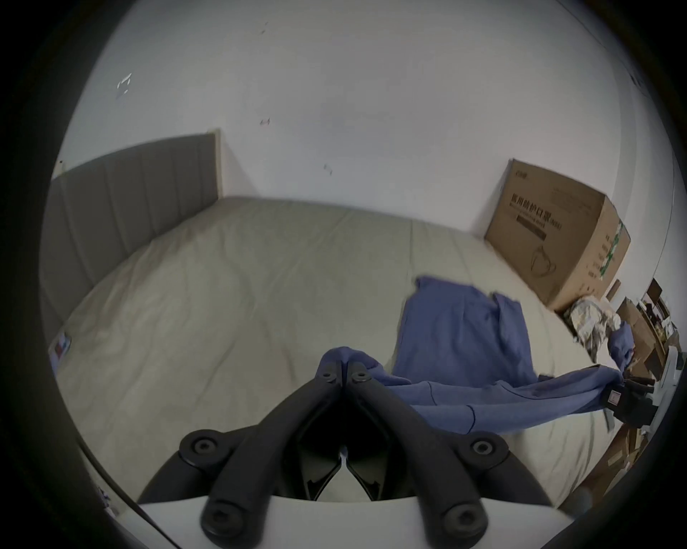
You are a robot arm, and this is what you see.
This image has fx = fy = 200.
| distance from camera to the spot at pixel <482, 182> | 82.3 cm. |
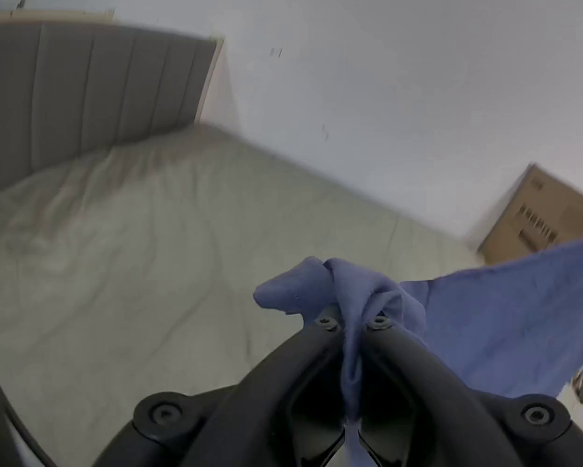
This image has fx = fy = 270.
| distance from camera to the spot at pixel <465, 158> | 91.6 cm. |
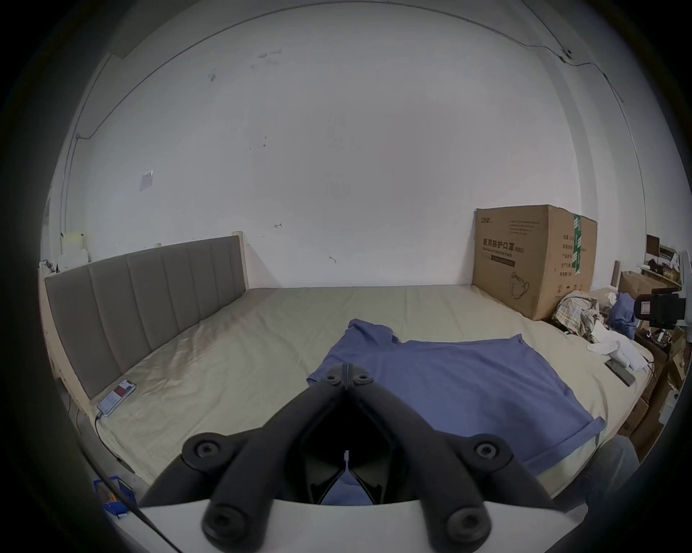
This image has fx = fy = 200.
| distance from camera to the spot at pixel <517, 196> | 102.7 cm. |
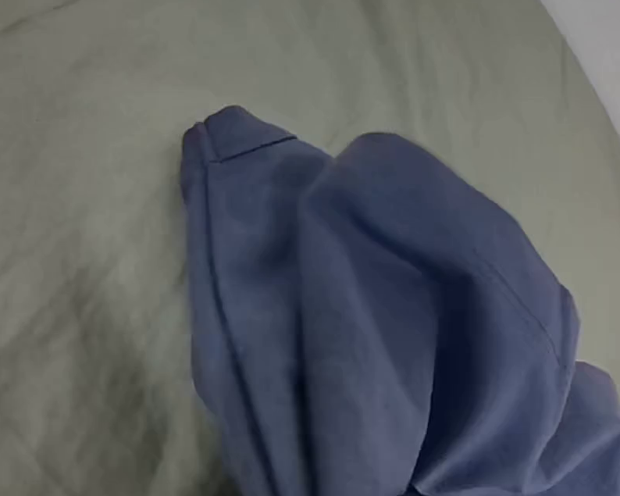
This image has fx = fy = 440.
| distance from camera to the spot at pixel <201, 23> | 14.2 cm. |
